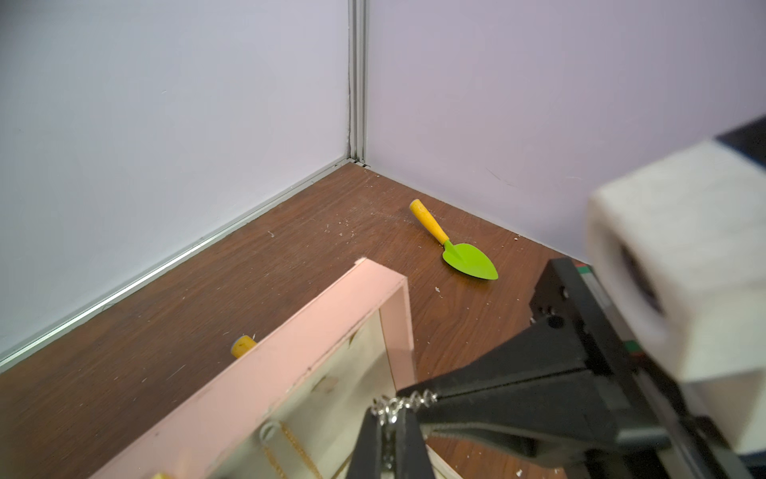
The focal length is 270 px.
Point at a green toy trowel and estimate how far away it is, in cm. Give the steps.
Location: (464, 256)
Endpoints: (415, 217), (491, 279)
Apparent span = √((491 - 415)² + (279 - 217)²) = 98 px
Real span ≈ 17.4 cm
Distance = focal length × real span / apparent span = 270 × 17.4 / 98 = 47.9 cm
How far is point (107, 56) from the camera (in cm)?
30.2
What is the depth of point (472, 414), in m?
0.10
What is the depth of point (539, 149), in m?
0.51
